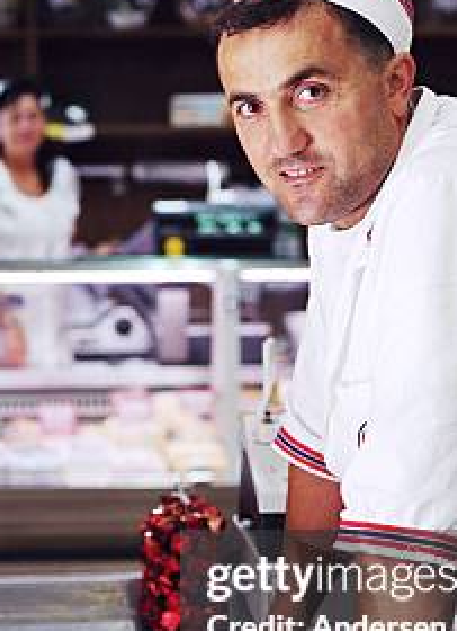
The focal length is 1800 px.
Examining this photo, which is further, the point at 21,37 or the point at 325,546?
the point at 21,37

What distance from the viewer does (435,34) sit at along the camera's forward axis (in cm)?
906

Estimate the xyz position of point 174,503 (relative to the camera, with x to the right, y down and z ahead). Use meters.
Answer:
(-0.07, 0.26, 2.49)

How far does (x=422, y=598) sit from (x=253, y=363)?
11.9ft

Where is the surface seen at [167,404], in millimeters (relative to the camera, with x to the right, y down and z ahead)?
(-179, 262, 5301)

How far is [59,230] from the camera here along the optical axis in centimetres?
684

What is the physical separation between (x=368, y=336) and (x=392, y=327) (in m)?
0.16

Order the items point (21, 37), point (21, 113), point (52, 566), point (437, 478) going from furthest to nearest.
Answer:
1. point (21, 37)
2. point (21, 113)
3. point (52, 566)
4. point (437, 478)

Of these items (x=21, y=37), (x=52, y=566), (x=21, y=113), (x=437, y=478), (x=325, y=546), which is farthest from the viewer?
(x=21, y=37)

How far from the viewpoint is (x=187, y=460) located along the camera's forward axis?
204 inches

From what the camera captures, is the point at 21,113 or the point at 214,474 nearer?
the point at 214,474

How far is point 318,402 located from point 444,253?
24.7 inches

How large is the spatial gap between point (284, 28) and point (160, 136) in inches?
285

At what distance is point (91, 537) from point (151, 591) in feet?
9.01

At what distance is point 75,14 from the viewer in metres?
8.98

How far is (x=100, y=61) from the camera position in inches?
367

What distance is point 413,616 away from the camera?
1740 millimetres

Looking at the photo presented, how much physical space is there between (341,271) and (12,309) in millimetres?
3113

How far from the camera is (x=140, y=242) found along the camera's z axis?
22.7 ft

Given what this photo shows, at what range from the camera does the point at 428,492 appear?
1699 mm

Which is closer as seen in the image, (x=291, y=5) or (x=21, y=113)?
(x=291, y=5)

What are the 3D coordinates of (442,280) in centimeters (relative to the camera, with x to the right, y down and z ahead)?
(21, -3, 173)

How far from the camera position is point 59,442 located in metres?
5.31
